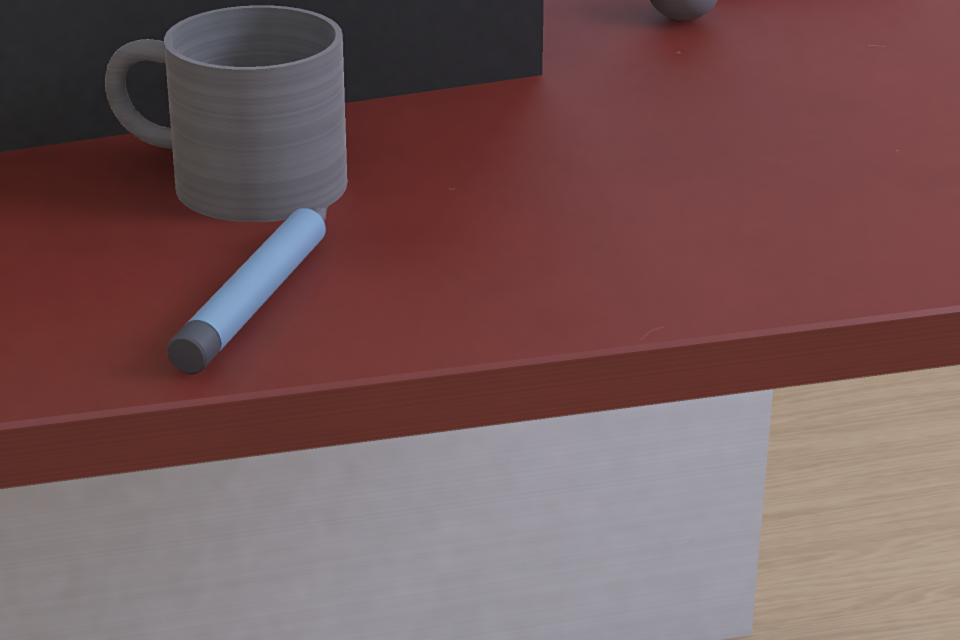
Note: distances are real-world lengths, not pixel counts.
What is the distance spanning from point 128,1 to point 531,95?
0.709 feet

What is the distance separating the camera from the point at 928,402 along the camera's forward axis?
2.575 m

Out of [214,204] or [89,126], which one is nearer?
[214,204]

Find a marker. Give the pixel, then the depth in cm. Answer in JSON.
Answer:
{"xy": [246, 290], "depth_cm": 82.6}

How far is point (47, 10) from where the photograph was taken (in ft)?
3.148

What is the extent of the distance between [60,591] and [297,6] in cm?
104.7

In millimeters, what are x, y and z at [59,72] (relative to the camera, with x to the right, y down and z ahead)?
(-206, -121, 976)

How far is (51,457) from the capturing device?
0.775 metres

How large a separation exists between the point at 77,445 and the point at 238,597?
47.84 inches

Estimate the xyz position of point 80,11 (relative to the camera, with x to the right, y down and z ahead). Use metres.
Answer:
(-0.194, -0.149, 0.966)

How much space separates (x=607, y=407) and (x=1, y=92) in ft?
1.154

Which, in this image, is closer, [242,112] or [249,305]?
[249,305]

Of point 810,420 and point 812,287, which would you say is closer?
point 812,287

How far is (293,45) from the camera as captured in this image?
0.955 metres

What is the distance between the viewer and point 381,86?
104.2 centimetres

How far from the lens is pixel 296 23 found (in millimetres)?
948

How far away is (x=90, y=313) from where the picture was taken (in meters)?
0.840

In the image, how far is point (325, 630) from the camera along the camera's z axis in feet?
6.600
